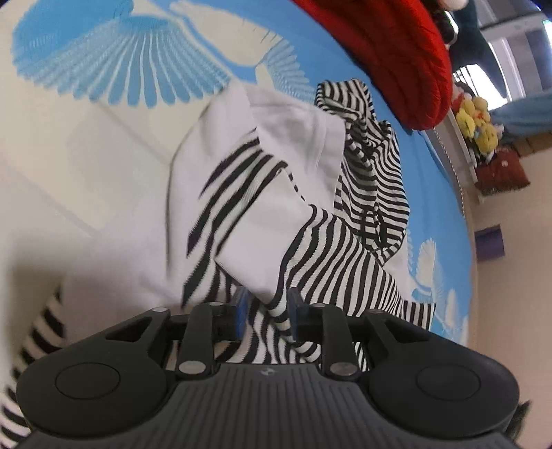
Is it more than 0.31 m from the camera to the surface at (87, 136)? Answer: nope
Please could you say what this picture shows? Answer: It shows a dark gripper over a rumpled pile of striped and plain pale cloth on a patterned blue and cream surface.
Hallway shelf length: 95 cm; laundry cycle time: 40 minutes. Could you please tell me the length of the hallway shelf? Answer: It is 95 cm.
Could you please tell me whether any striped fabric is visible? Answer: Yes, there is striped fabric in view.
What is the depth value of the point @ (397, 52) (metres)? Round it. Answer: about 0.45 m
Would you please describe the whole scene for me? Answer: A crumpled heap of black-and-white striped and plain pale cloth lies on a blue and cream surface with a fan-like pattern. A puffy red item sits near the top, and some yellow and red objects are in the blurry background on the right. The dark gripper reaches in from the bottom edge.
